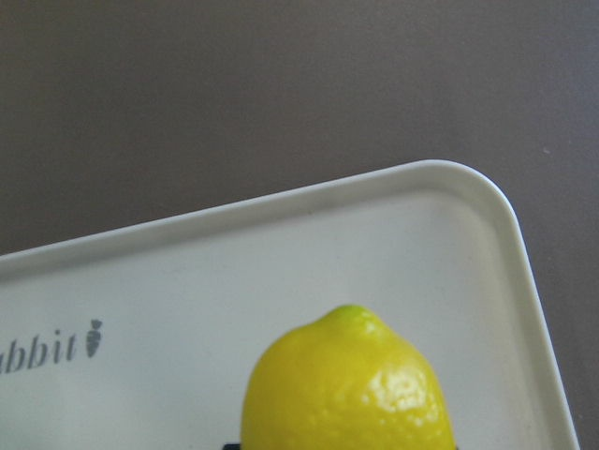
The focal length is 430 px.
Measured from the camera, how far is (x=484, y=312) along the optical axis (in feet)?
0.620

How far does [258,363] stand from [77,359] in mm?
88

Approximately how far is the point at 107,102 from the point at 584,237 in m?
0.233

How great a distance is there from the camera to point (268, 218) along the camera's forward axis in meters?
0.199

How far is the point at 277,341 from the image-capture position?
0.189 m

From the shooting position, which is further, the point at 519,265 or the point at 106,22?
the point at 106,22

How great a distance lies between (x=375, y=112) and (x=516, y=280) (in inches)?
3.83

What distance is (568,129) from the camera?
194 millimetres

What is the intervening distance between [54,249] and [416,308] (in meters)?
0.168

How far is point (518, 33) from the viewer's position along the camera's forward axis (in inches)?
7.87

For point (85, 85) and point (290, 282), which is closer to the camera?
point (290, 282)

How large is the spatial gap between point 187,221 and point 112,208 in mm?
43

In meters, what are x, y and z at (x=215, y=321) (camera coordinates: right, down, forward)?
(-0.039, 0.045, 0.200)

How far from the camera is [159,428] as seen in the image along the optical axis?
0.198 metres

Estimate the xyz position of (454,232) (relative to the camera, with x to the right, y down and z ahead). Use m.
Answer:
(0.069, 0.004, 0.194)

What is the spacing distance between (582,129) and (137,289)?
0.711 feet

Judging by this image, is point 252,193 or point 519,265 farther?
point 252,193

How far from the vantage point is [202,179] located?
0.208 m

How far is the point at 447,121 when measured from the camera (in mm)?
199

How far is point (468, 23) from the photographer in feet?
0.665

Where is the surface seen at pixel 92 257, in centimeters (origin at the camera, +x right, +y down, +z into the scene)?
(-9.9, 1.6, 20.5)
